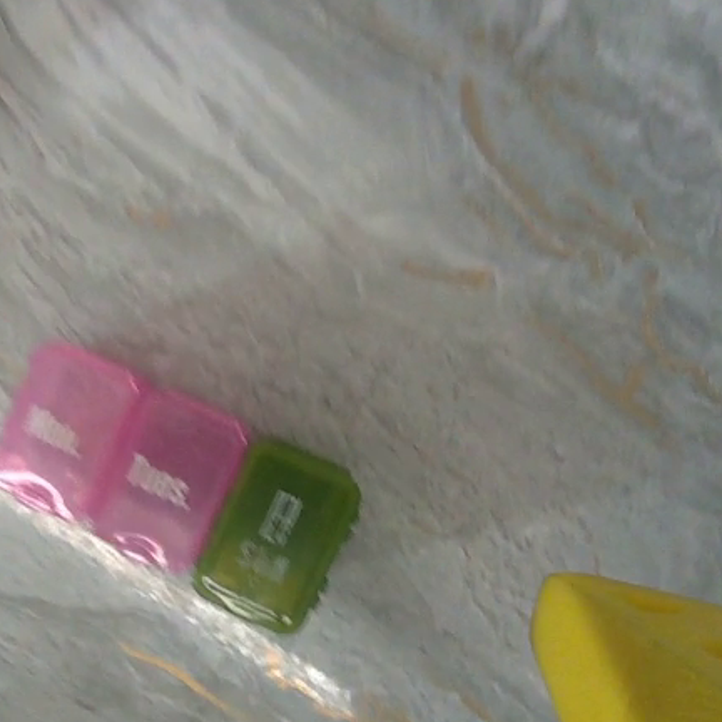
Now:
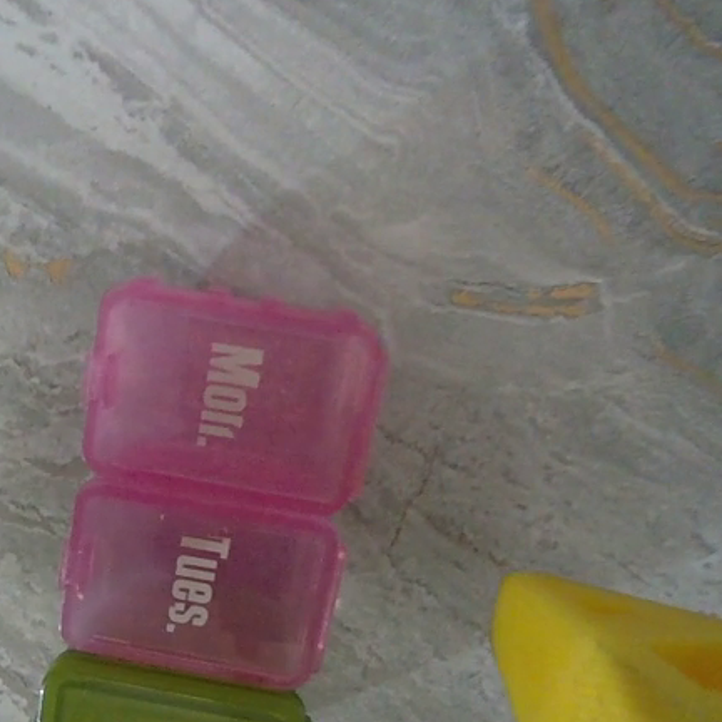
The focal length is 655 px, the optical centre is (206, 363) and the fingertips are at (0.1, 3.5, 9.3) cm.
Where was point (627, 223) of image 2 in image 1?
[513, 235]
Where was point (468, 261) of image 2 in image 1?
[415, 246]
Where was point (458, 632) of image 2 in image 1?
[388, 499]
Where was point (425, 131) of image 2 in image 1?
[395, 167]
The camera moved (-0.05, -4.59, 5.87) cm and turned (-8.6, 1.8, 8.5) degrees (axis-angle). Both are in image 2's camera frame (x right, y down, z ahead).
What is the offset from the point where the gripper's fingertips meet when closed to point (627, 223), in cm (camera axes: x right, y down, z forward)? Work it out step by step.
Same point in image 1: (513, 235)
Lens distortion: small
With the camera's turn undone = (513, 235) rotated by (8.6, -1.8, -8.5) degrees = (472, 87)
Shift in x = 472 − 627 = -155 px
Pixels from centre = 472 − 206 = 266 px
Depth = (focal length × move right − pixels from centre × move ahead) ÷ shift = (655 × (-0.05) − 266 × 5.87) ÷ (-155) = (-32.75 − 1561.42) ÷ (-155) = -1594.17 ÷ (-155) = 10.3 cm
Right of the camera = (x − centre x) × depth ÷ focal length = (627 − 206) × 10.3 ÷ 655 = 6.6 cm
Down from the camera = (y − centre y) × depth ÷ focal length = (223 − 363) × 10.3 ÷ 655 = -2.2 cm
From the fingertips = (right, down, depth) − fingertips = (6.6, -2.2, 10.3) − (0.1, 3.5, 9.3) = (6.5, -5.7, 1.0) cm
Between the fingers? no
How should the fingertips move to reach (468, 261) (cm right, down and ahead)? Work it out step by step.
Same point in image 1: (415, 246)
Lens distortion: small
With the camera's turn undone = (415, 246) rotated by (8.6, -1.8, -8.5) degrees = (373, 113)
Shift in y = 113 − 261 = -148 px
Pixels from centre = 113 − 363 = -250 px
Depth = (focal length × move down − pixels from centre × move ahead) ÷ shift = (655 × (-4.59) − (-250) × 5.87) ÷ (-148) = (-3006.45 − (-1467.5)) ÷ (-148) = -1538.95 ÷ (-148) = 10.4 cm
Right of the camera = (x − centre x) × depth ÷ focal length = (468 − 206) × 10.4 ÷ 655 = 4.2 cm
Down from the camera = (y − centre y) × depth ÷ focal length = (261 − 363) × 10.4 ÷ 655 = -1.6 cm
From the fingertips = (right, down, depth) − fingertips = (4.2, -1.6, 10.4) − (0.1, 3.5, 9.3) = (4.1, -5.1, 1.1) cm
Between the fingers? no
